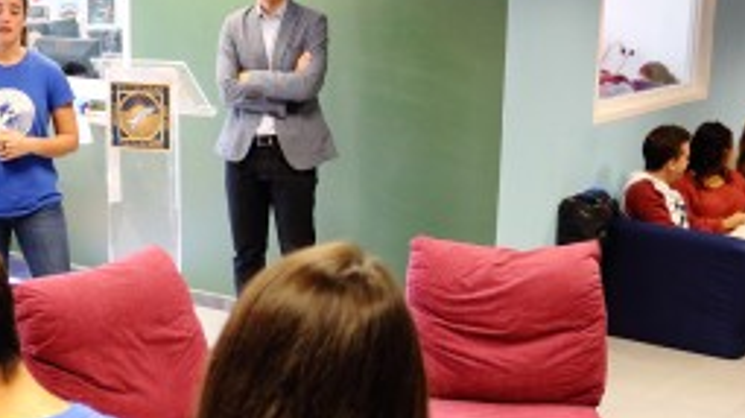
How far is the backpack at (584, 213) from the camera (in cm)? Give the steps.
Edges: (556, 216), (619, 216)
Physical size ≈ 29.4 cm
Apparent size = 619 - 556 = 63 px
Focal length ≈ 1400 px
Distance from the camera = focal length × physical size / apparent size = 1400 × 29.4 / 63 = 653.3 cm
